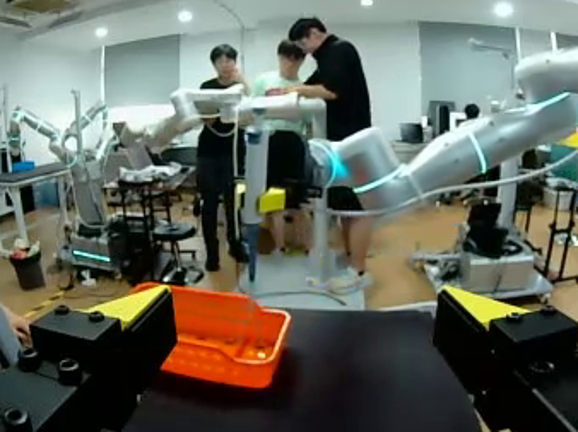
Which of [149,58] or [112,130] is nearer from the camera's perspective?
[112,130]

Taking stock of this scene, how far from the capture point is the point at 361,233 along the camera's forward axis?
2.213 m

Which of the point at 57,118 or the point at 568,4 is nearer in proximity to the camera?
the point at 568,4

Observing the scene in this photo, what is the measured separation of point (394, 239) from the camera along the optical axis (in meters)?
3.241

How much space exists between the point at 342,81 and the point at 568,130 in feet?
5.064

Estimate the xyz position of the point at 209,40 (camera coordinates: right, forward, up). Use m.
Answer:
(-1.256, 5.016, 2.669)

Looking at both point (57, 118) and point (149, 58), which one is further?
point (149, 58)

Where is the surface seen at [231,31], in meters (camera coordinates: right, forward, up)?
(-0.891, 4.909, 2.749)

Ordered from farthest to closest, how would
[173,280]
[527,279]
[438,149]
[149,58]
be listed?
[149,58] > [173,280] > [527,279] > [438,149]

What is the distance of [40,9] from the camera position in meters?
3.011

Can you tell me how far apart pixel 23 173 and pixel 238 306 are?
121.97 inches

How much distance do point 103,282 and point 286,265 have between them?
137.0 centimetres

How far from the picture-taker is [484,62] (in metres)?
4.639

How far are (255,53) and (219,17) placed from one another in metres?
0.821

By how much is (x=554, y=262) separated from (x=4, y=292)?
4178 millimetres

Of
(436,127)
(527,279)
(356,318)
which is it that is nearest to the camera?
(356,318)

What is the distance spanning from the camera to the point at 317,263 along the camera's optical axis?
2.266 m

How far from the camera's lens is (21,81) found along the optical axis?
3886 mm

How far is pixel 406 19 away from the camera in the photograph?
14.947ft

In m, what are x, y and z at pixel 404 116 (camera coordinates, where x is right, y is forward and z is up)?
(1.743, 5.123, 1.462)

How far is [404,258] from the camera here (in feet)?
9.201

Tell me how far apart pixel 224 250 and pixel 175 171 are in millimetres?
1021

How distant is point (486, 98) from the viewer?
15.683 ft
